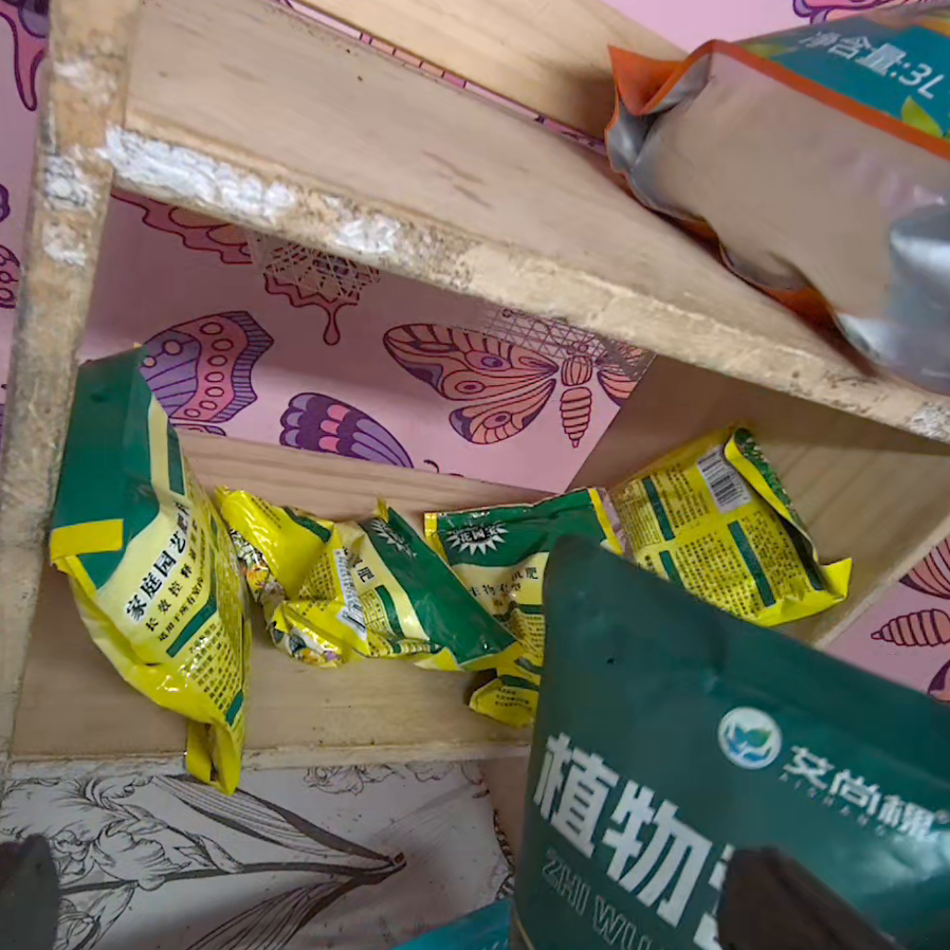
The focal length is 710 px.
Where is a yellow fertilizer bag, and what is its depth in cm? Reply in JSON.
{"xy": [136, 540], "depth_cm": 21.8}
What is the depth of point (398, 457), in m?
0.695
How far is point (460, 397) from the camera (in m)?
0.672
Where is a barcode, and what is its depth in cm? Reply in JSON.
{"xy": [354, 610], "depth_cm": 29.0}
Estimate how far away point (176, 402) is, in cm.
58.2
